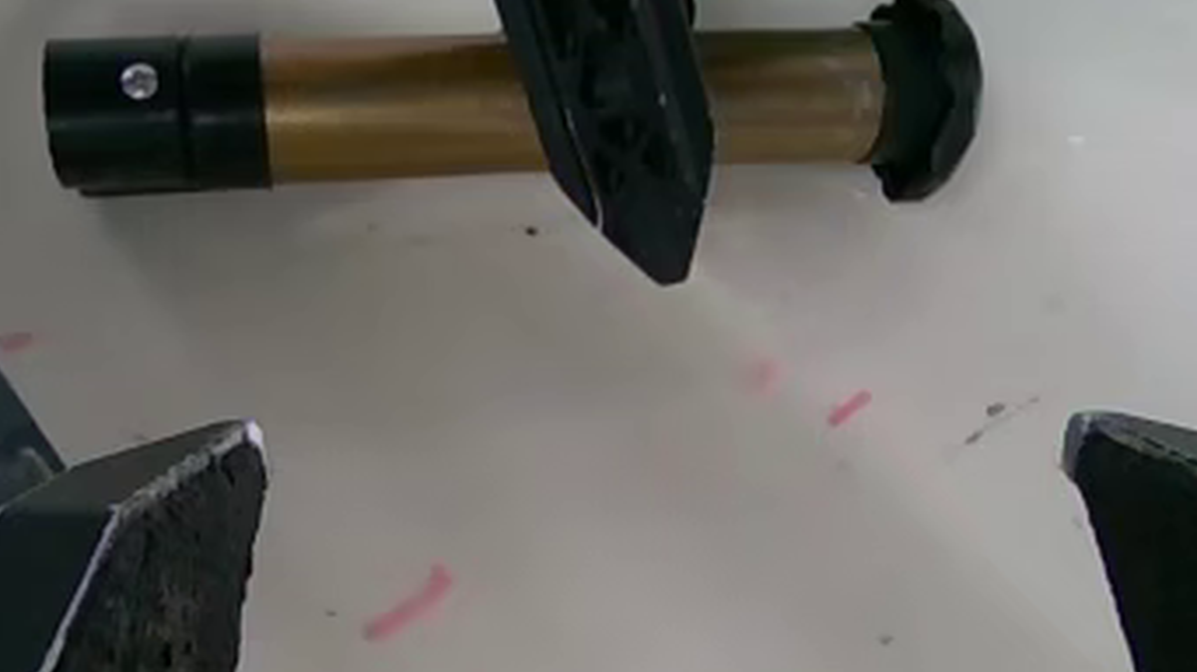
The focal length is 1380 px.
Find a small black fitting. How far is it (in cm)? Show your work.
Pixel: (929, 47)
Opposite edges: (888, 94), (982, 86)
Apparent size = sqrt((982 - 888)**2 + (94 - 86)**2) = 94 px
Physical size ~ 2.0 cm
Distance from the camera = focal length * physical size / apparent size = 1380 * 2.0 / 94 = 29.4 cm
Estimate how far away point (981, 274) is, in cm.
29.9
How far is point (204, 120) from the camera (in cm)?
25.7
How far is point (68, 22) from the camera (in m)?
0.309
